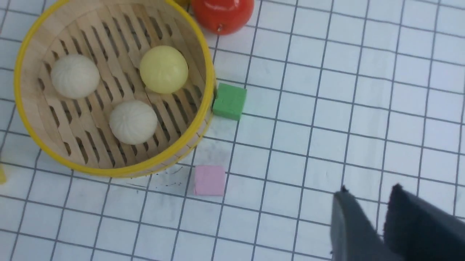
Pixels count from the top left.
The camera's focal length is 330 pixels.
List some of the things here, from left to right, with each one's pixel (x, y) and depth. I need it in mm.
- round bamboo steamer: [116, 34], 424 mm
- yellow bun: [164, 69], 381 mm
- pink block: [210, 180], 385 mm
- green block: [229, 103], 403 mm

